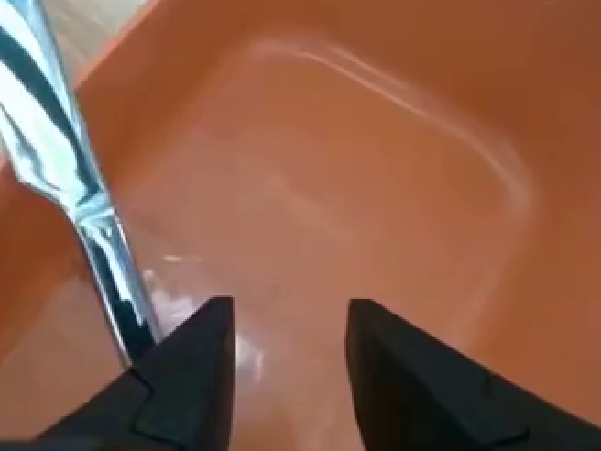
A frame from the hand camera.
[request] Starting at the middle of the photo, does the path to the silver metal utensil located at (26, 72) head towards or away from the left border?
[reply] Towards
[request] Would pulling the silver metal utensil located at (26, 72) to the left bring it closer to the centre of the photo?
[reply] No
